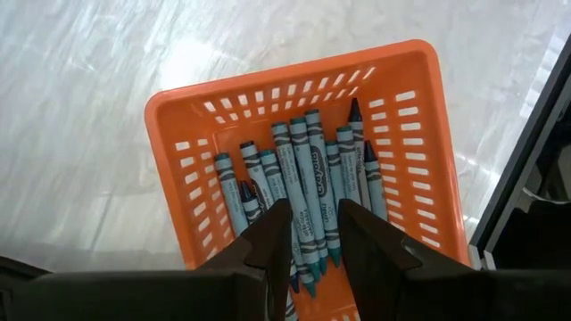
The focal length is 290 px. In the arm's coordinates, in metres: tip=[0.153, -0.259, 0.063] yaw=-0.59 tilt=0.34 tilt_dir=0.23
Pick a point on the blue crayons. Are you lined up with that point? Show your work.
Blue crayons: at (308, 183)
Going straight down, the gripper lands at: (289, 192)
Gap right in the image ≈ 0.010 m
Gap up in the image ≈ 0.004 m
Image right, in the arm's axes = (cos(yaw), sin(yaw)) = (cos(-0.59), sin(-0.59)) = (0.831, -0.556)
Image up, in the arm's axes = (-sin(yaw), cos(yaw)) = (0.556, 0.831)
Move = gap right × image right + gap up × image up = 0.010 × (0.831, -0.556) + 0.004 × (0.556, 0.831) = (0.011, -0.002) m
Target = tip + move = (0.153, -0.259) + (0.011, -0.002) = (0.164, -0.261) m
Length of the move = √(0.011² + (-0.002)²) = 0.011 m
Lined up (within 0.02 m)? 0.011 < 0.02, so yes
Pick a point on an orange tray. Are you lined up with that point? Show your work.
Orange tray: at (419, 143)
Going straight down, the gripper lands at: (289, 192)
Gap right in the image ≈ 0.048 m
Gap up in the image ≈ 0.026 m
Image right, in the arm's axes = (cos(yaw), sin(yaw)) = (cos(-0.59), sin(-0.59)) = (0.831, -0.556)
Image up, in the arm's axes = (-sin(yaw), cos(yaw)) = (0.556, 0.831)
Move = gap right × image right + gap up × image up = 0.048 × (0.831, -0.556) + 0.026 × (0.556, 0.831) = (0.054, -0.005) m
Target = tip + move = (0.153, -0.259) + (0.054, -0.005) = (0.207, -0.264) m
Length of the move = √(0.054² + (-0.005)²) = 0.054 m
Lined up (within 0.02 m)? 0.054 ≥ 0.02, so no
